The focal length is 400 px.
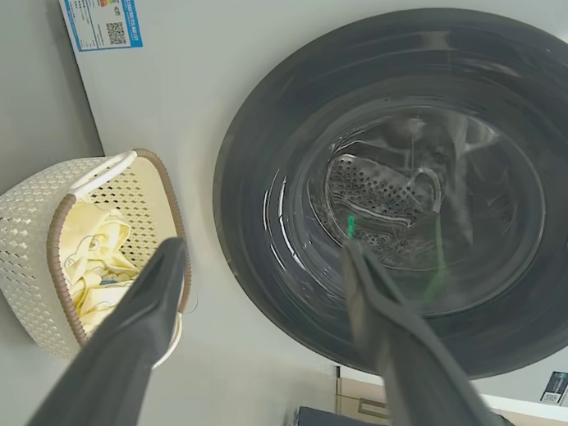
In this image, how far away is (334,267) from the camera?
0.596m

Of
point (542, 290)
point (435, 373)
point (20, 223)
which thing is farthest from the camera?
point (542, 290)

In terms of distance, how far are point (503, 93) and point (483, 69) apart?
0.032 m

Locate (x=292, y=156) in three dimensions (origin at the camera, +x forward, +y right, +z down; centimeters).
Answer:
(50.1, 1.1, -7.0)

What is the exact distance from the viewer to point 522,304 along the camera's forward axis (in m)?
0.491

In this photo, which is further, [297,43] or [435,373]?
[297,43]

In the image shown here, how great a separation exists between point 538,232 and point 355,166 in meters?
0.217

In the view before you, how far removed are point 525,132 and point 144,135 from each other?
0.434 m

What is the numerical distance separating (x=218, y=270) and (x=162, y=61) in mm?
310

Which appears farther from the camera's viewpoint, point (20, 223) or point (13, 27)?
point (13, 27)

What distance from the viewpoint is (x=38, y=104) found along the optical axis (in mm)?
530

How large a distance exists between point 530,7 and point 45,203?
1.583 feet

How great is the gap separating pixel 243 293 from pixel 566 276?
0.410 m

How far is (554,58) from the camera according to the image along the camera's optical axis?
358 millimetres

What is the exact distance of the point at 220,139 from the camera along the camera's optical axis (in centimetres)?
49.8

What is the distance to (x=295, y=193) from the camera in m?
0.551

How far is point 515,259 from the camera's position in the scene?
483 mm

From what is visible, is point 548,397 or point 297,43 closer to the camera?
point 297,43

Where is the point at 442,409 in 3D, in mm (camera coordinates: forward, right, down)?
(67, 25, 31)

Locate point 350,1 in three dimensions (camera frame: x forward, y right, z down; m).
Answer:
(0.380, 0.064, -0.203)

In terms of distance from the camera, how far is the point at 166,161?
1.727ft

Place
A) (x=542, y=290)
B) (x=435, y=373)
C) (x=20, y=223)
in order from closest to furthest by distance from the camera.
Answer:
(x=435, y=373) < (x=20, y=223) < (x=542, y=290)

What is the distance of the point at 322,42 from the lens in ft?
1.256
